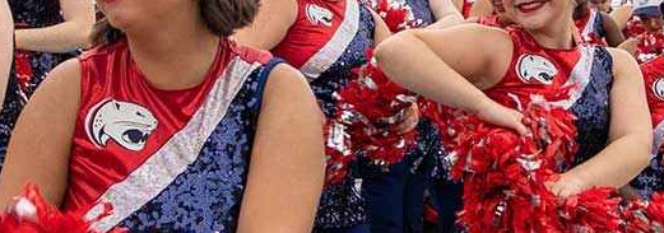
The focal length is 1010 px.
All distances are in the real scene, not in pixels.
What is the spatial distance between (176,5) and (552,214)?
3.41 feet

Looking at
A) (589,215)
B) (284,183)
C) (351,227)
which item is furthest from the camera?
(351,227)

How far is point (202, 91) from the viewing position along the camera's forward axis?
1832mm

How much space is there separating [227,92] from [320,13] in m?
2.09

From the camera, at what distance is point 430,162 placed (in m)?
4.51

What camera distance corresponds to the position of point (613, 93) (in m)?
2.77

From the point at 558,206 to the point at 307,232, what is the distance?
86 cm

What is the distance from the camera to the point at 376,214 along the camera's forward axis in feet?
15.6

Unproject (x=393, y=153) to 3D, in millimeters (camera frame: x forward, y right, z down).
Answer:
(3532, 215, 129)

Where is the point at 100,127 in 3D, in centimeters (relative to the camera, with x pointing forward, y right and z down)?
(181, -40, 2)

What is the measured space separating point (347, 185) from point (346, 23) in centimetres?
68

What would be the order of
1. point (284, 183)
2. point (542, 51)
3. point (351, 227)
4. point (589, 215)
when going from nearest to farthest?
1. point (284, 183)
2. point (589, 215)
3. point (542, 51)
4. point (351, 227)

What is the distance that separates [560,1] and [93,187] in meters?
1.49

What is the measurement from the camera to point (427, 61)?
271 cm

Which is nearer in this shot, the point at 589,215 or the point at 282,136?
the point at 282,136

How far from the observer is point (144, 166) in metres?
1.78

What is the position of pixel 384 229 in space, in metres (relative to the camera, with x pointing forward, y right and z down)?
(4.84, 0.25, 0.54)

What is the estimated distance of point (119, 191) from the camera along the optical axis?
1.78 m

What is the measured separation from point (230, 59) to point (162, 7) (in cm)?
17

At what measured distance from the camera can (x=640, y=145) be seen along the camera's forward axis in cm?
260

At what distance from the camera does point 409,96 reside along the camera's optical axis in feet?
10.7

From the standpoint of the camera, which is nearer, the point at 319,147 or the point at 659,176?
the point at 319,147

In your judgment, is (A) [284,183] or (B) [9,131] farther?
(B) [9,131]
